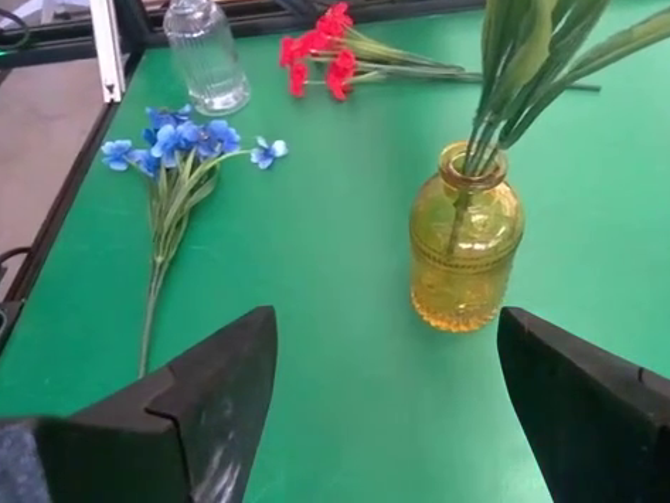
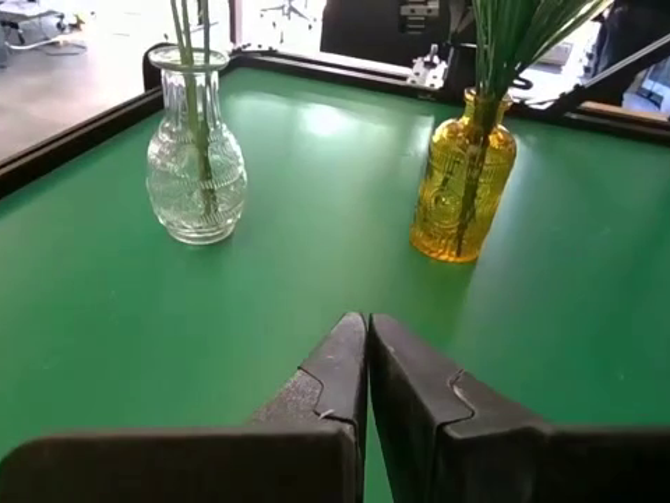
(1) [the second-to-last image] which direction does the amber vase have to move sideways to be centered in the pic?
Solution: left
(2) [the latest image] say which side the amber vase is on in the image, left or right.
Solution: right
